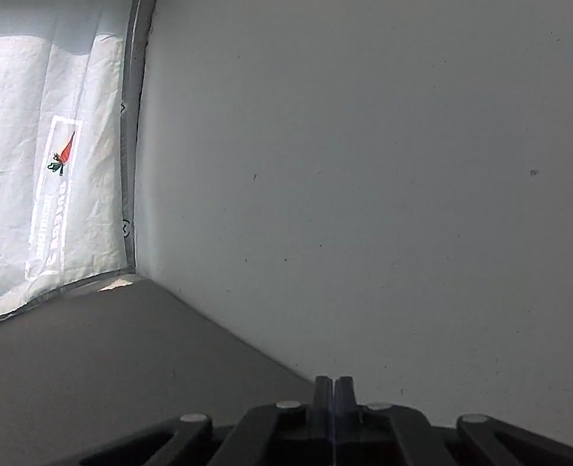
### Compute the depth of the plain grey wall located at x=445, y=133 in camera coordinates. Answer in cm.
Its depth is about 31.7 cm.

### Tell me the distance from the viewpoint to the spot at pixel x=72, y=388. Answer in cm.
Somewhere near 41.6 cm.

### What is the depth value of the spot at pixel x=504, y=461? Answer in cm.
Around 6.1 cm.

